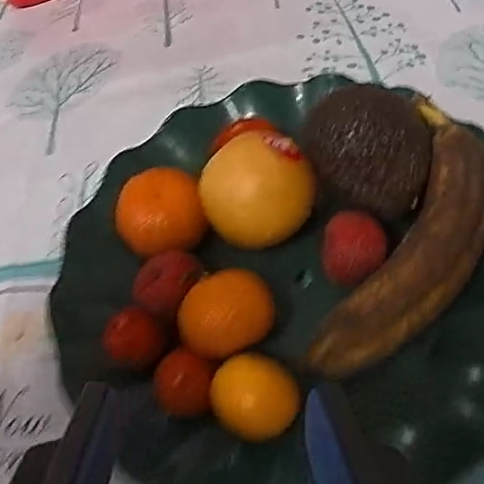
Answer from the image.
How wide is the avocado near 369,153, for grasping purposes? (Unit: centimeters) About 6.4 centimeters across.
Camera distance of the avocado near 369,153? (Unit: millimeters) 234 millimeters.
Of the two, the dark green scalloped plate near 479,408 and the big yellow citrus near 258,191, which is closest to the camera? The dark green scalloped plate is nearer.
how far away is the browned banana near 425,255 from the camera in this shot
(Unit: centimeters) It's roughly 21.8 centimeters from the lens.
